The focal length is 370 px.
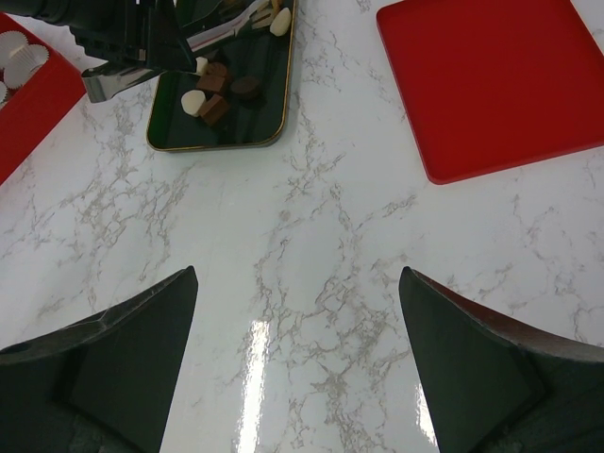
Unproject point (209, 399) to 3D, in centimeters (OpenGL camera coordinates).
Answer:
(-9.0, -17.2, -36.7)

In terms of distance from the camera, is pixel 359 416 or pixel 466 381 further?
pixel 359 416

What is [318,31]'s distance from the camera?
1.576ft

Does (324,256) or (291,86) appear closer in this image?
(324,256)

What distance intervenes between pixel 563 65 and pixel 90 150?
0.588 m

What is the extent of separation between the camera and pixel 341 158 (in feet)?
1.363

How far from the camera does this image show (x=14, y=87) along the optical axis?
0.544 meters

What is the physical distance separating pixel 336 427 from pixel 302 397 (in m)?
0.040

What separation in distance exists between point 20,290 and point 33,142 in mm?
217

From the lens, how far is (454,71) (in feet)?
1.362

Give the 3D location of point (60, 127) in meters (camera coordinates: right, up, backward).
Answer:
(-0.352, 0.146, -0.536)

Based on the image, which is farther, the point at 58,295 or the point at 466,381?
the point at 58,295

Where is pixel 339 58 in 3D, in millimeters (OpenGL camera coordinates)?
(49, 212, -459)

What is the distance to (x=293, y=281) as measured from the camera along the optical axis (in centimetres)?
38.4

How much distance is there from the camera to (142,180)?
1.542 ft

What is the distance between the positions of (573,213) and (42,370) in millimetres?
412

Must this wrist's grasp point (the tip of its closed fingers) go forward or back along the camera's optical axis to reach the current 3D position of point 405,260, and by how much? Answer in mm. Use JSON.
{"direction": "forward", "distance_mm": 216}

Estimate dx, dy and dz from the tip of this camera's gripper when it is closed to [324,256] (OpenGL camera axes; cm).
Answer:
(2.7, -0.9, -23.6)

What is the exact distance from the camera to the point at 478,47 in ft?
1.371

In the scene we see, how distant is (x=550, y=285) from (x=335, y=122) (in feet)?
0.901

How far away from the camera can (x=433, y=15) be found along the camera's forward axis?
0.445 meters

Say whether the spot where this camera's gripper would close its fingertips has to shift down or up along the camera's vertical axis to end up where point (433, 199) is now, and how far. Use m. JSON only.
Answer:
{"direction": "up", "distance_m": 0.049}

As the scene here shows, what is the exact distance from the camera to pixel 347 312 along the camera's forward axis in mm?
361

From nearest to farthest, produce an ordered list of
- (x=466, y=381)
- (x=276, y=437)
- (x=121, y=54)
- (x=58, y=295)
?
(x=466, y=381)
(x=121, y=54)
(x=276, y=437)
(x=58, y=295)

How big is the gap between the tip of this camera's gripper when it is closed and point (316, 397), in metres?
0.241

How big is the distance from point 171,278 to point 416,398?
279mm

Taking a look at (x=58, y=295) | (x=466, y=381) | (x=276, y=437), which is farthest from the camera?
(x=58, y=295)
